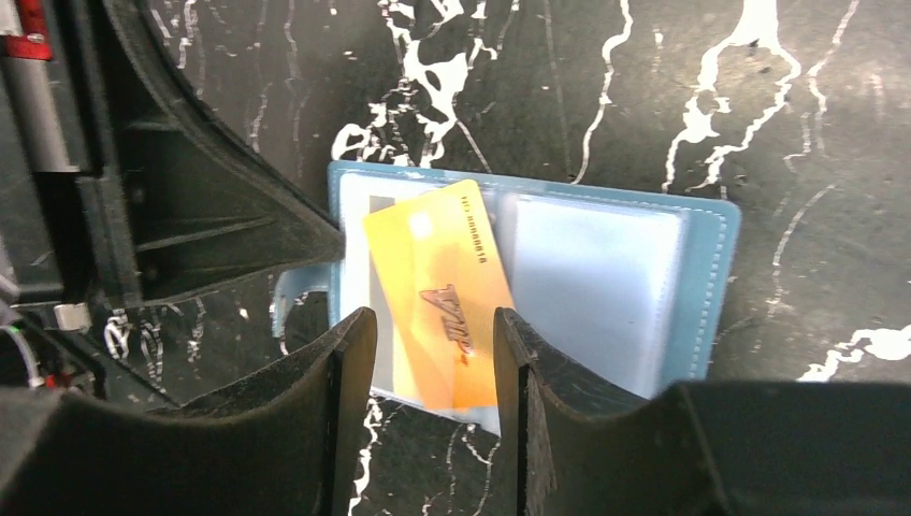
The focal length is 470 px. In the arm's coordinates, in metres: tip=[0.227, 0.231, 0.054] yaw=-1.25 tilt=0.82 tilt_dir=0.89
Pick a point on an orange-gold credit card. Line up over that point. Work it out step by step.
Orange-gold credit card: pixel (434, 255)
Where the gripper would land: (474, 295)
Error right in the picture ~ -0.016 m
Error up in the picture ~ 0.014 m
Picture right, in the arm's axes = (cos(yaw), sin(yaw)) = (cos(-1.25), sin(-1.25)) = (0.315, -0.949)
Picture up, in the arm's axes = (-sin(yaw), cos(yaw)) = (0.949, 0.315)
Move = error right * picture right + error up * picture up = -0.016 * (0.315, -0.949) + 0.014 * (0.949, 0.315) = (0.008, 0.020) m
Goal = tip + move = (0.227, 0.231) + (0.008, 0.020) = (0.235, 0.251) m
Distance to move = sqrt(0.008**2 + 0.020**2) = 0.022 m
Lined up to begin with (within 0.02 m)? 0.022 >= 0.02, so no
